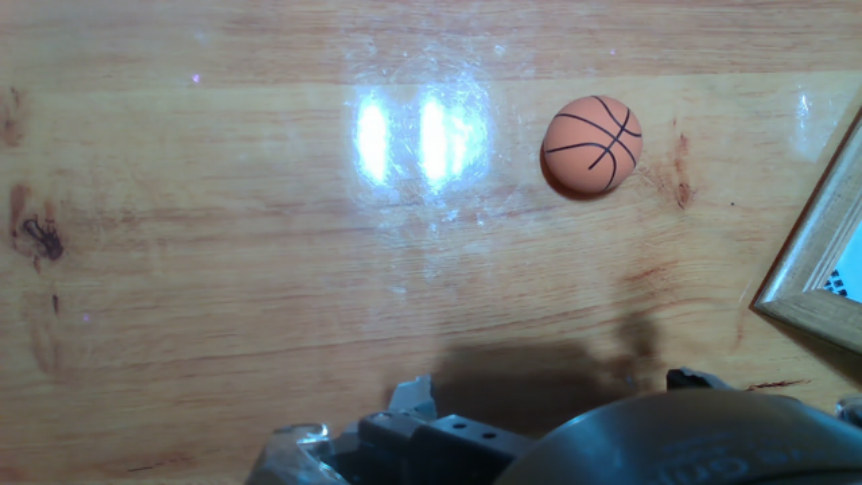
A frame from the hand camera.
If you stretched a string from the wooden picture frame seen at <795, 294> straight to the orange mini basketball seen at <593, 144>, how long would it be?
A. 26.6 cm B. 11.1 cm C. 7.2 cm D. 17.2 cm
D.
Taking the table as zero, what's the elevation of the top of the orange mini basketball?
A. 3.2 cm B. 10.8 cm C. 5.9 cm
C.
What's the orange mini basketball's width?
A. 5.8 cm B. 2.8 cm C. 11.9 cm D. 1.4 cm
A.
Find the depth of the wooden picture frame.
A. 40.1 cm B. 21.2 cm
A.
